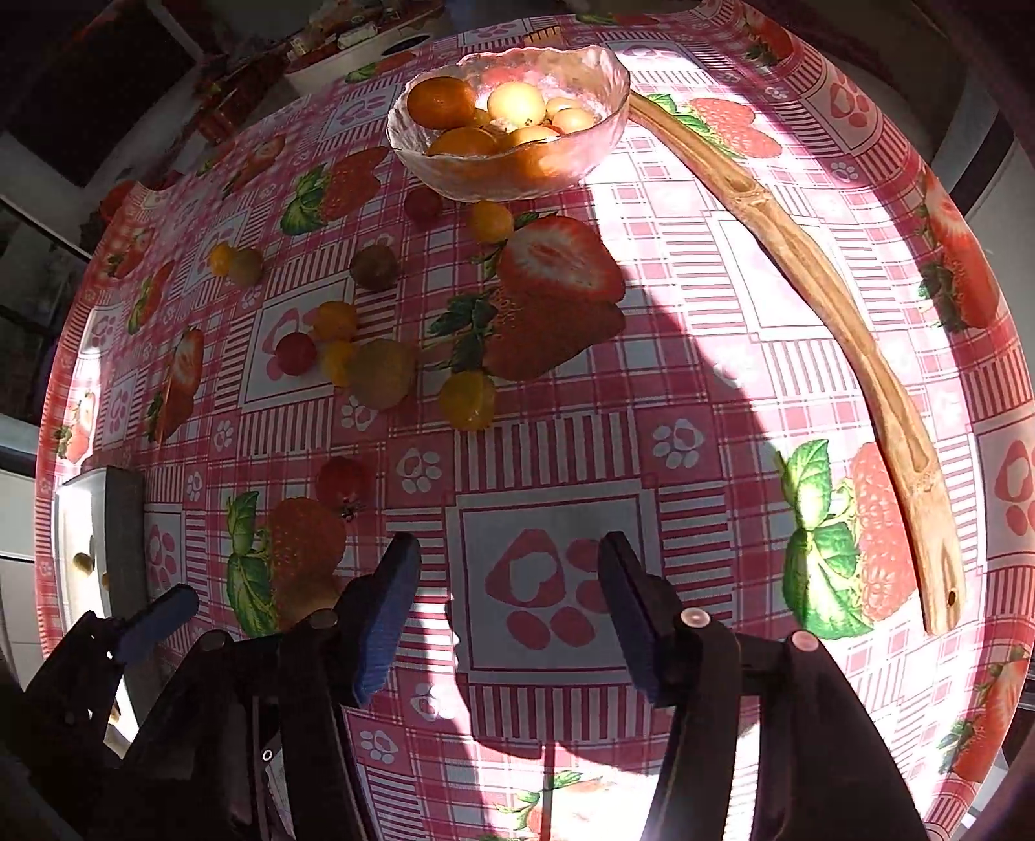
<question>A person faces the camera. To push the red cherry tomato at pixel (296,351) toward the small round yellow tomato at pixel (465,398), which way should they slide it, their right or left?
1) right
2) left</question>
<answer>2</answer>
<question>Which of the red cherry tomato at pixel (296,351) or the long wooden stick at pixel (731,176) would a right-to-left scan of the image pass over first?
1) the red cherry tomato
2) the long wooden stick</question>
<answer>2</answer>
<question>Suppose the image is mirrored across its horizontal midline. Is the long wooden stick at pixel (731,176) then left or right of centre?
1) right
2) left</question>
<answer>1</answer>
